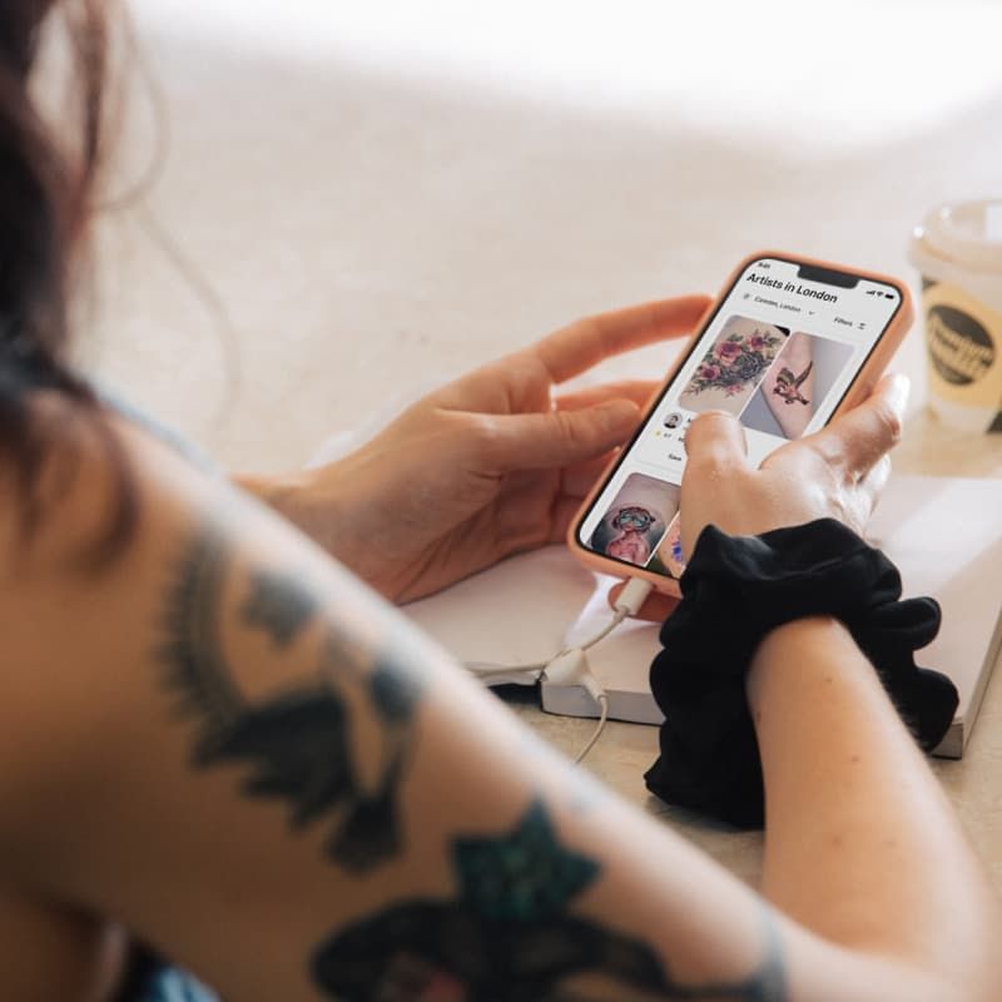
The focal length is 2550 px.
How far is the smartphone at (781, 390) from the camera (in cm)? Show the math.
Opposite edges: (846, 266), (640, 580)
Actual size across the line of sight ~ 14.1 cm
Size in pixels = sqrt((846 - 640)**2 + (580 - 266)**2) = 376 px
Distance = focal length * actual size / size in pixels = 2550 * 14.1 / 376 = 95.6 cm
